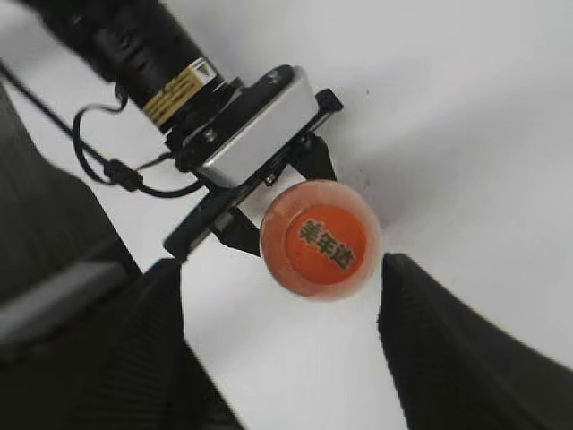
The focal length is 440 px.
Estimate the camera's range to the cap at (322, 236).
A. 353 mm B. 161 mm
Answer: B. 161 mm
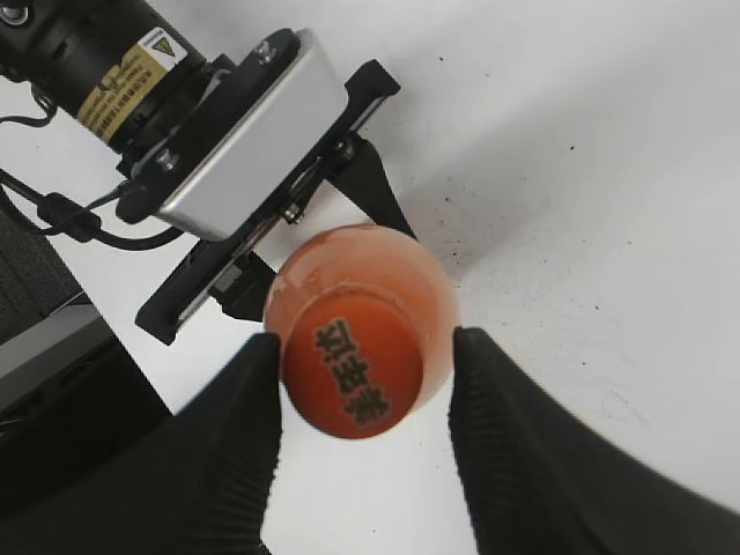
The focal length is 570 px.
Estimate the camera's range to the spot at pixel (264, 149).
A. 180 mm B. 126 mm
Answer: A. 180 mm
